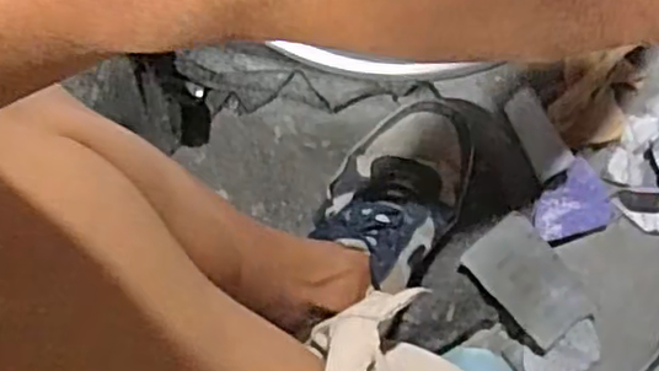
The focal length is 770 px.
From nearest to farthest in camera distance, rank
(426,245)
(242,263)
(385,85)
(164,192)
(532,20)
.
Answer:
1. (532,20)
2. (164,192)
3. (242,263)
4. (426,245)
5. (385,85)

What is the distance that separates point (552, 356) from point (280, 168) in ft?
0.95

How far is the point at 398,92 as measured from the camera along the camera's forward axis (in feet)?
2.19

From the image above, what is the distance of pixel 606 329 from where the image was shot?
669mm

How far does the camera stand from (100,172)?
0.27 meters

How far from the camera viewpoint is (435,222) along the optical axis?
0.61 meters

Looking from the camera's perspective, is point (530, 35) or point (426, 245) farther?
point (426, 245)

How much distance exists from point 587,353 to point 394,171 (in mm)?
234

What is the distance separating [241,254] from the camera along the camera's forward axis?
1.363 feet

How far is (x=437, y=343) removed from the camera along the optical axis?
679mm

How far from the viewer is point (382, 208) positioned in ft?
1.92

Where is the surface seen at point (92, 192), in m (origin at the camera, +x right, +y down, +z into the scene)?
(-0.080, 0.002, 0.263)

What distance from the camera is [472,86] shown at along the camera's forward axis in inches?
26.83

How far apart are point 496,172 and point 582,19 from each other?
0.56 metres

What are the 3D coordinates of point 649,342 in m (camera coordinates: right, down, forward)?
(0.277, 0.135, 0.670)

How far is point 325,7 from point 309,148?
580 mm

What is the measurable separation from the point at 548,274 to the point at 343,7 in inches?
23.45

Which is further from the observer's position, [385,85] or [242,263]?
[385,85]

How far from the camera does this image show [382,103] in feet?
2.21

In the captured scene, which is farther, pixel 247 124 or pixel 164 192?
pixel 247 124

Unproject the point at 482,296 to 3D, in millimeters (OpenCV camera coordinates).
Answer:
(130, 95, 661)

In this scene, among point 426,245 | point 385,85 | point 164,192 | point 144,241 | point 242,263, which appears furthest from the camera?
point 385,85

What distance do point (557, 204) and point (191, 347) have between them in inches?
17.06
